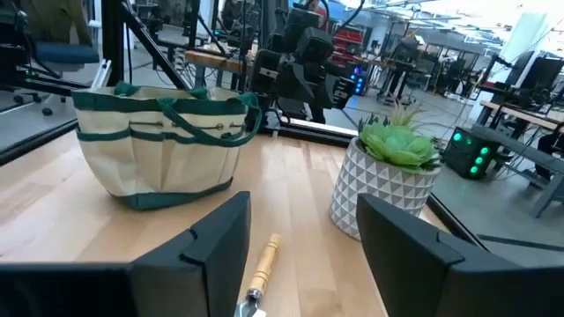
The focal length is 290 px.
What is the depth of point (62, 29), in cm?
259.9
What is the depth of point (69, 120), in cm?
57.1
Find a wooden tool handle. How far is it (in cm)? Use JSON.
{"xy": [261, 276], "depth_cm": 30.4}
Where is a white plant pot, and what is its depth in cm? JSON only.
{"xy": [368, 176], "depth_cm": 38.4}
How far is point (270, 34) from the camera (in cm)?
55.5
